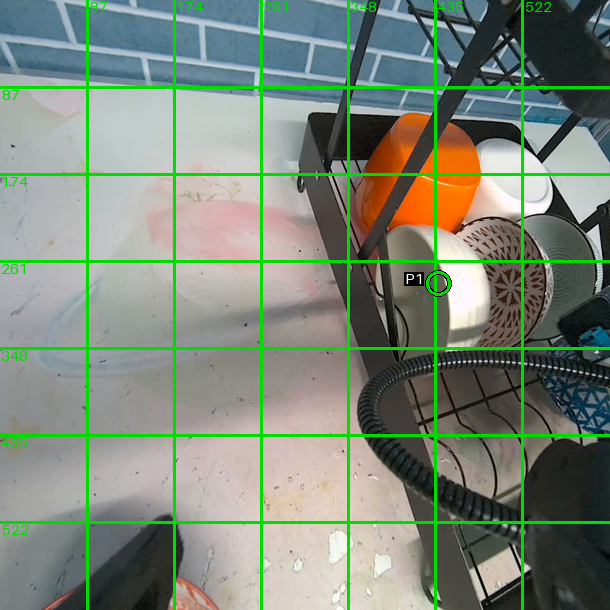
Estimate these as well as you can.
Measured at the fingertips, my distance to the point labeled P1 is seventeen centimetres.
